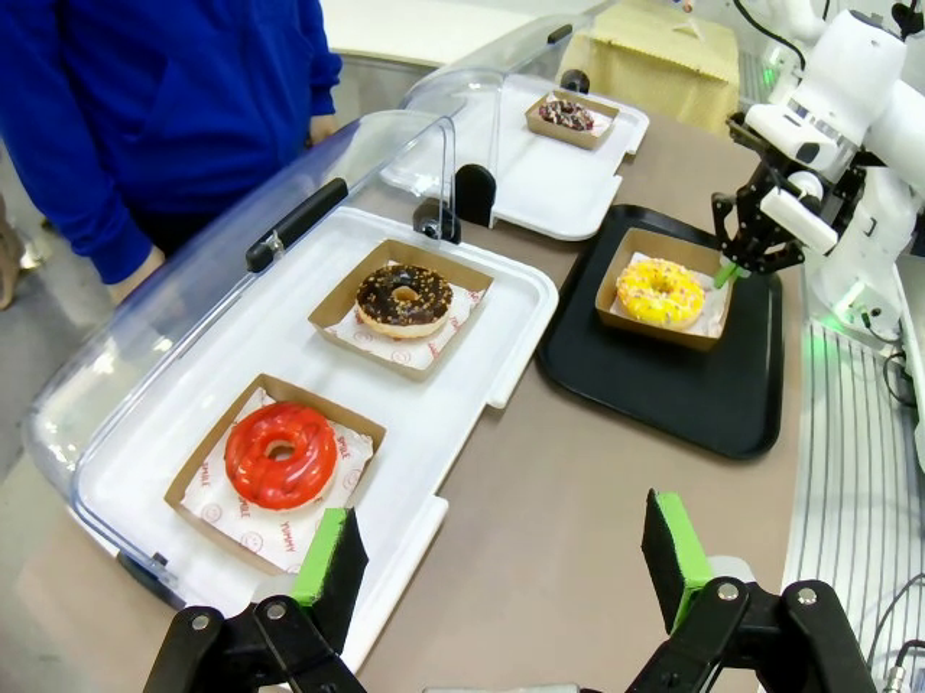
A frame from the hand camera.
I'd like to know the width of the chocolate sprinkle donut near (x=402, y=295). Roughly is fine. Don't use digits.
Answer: four inches
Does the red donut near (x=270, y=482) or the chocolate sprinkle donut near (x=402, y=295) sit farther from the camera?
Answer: the chocolate sprinkle donut
